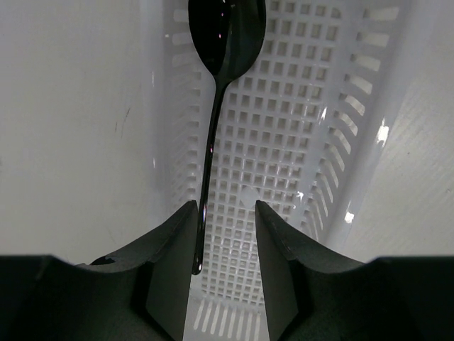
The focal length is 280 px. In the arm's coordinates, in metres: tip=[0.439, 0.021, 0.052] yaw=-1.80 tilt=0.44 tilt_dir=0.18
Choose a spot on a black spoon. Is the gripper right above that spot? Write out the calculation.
Black spoon: at (214, 121)
Where the gripper would land: (236, 175)
Error right in the picture: about -0.014 m
Error up in the picture: about 0.037 m
Picture right, in the arm's axes = (cos(yaw), sin(yaw)) = (cos(-1.80), sin(-1.80)) = (-0.227, -0.974)
Picture up, in the arm's axes = (-sin(yaw), cos(yaw)) = (0.974, -0.227)
Move = error right * picture right + error up * picture up = -0.014 * (-0.227, -0.974) + 0.037 * (0.974, -0.227) = (0.039, 0.005) m
New position = tip + move = (0.439, 0.021) + (0.039, 0.005) = (0.478, 0.026) m
Distance to move = sqrt(0.039^2 + 0.005^2) = 0.039 m
Lined up (within 0.02 m)? 0.039 >= 0.02, so no
